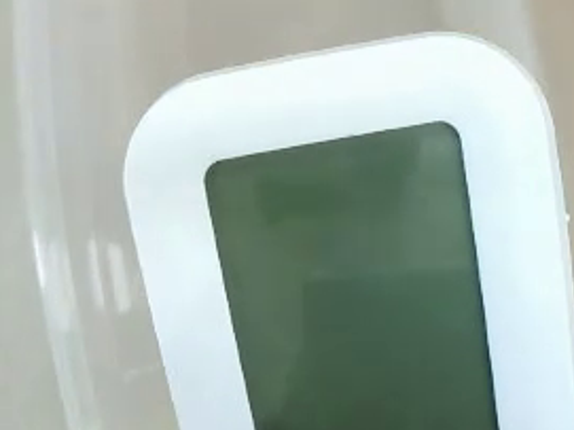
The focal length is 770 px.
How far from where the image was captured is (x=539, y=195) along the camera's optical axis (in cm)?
10.6

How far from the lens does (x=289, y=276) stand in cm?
11.2

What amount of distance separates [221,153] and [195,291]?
0.069 feet

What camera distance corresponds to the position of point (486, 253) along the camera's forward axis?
108mm

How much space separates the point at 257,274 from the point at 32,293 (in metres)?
0.348

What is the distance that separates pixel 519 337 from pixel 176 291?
52mm

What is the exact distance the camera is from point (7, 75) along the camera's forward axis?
1.398 feet

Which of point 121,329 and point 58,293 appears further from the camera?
point 121,329

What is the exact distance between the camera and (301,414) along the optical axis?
115 mm

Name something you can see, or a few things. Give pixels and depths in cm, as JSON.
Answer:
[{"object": "bare clock", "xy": [363, 401], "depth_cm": 11.4}]

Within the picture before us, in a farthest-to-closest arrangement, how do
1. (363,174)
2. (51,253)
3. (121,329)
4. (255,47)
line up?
(255,47), (121,329), (51,253), (363,174)

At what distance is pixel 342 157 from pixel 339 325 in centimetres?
2.5

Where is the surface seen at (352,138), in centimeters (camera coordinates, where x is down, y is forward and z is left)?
(-1.1, 10.7, -0.9)

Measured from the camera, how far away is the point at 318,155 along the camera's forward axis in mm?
109

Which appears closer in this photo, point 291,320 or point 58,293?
point 291,320

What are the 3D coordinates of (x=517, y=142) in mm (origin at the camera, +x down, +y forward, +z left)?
(-10, 105, -32)

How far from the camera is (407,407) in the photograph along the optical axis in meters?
0.113

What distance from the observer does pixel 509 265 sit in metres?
0.108
